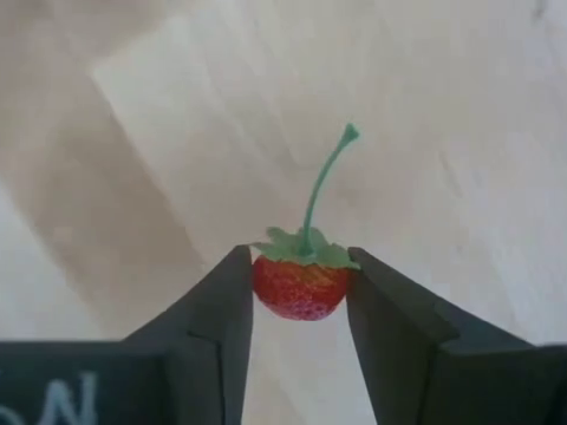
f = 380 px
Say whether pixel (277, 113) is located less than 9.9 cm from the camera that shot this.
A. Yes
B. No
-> B. No
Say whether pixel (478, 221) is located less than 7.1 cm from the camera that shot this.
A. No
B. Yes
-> A. No
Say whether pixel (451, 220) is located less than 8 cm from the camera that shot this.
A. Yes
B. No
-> B. No
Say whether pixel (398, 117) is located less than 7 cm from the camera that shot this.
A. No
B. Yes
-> A. No
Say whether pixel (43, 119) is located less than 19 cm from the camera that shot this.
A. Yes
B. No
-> A. Yes
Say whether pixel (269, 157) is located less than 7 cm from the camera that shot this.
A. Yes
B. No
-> B. No
